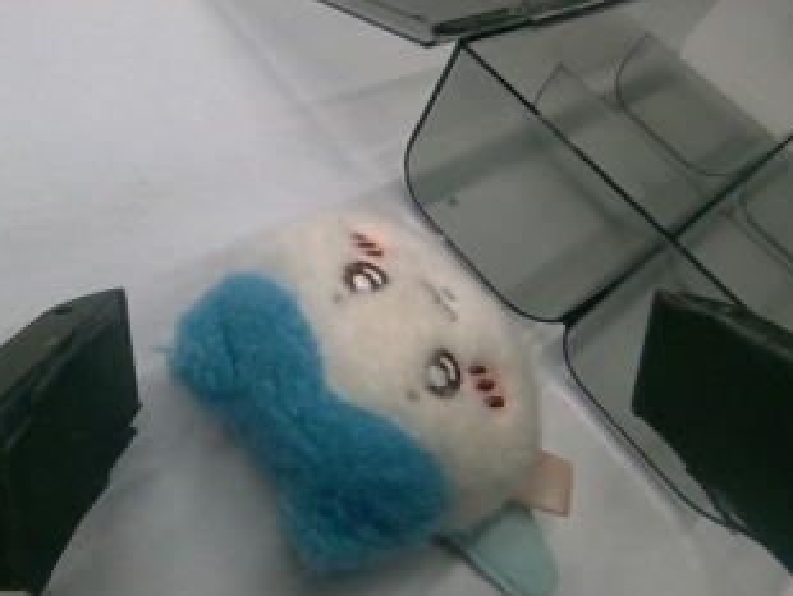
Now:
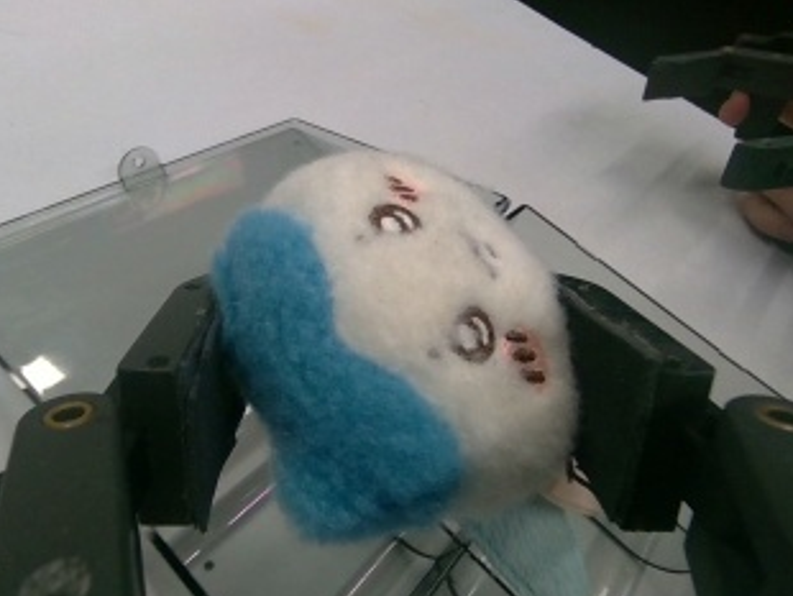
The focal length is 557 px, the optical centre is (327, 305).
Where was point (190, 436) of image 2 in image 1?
on the gripper
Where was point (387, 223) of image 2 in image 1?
moved
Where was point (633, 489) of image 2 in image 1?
on the gripper
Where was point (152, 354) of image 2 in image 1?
on the gripper
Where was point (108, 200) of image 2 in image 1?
out of view
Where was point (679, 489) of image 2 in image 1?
on the gripper
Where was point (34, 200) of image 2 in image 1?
out of view
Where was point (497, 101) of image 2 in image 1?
out of view
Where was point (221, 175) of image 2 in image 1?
out of view
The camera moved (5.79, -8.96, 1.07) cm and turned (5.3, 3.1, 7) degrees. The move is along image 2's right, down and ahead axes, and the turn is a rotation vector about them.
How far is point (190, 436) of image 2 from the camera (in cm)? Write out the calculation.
Same point in image 1: it moves with the camera, so can't triangulate
Depth by eye ≈ 7.2 cm
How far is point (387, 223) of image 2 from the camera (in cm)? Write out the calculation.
Same point in image 1: it moved, so can't triangulate
Depth by eye ≈ 7.3 cm
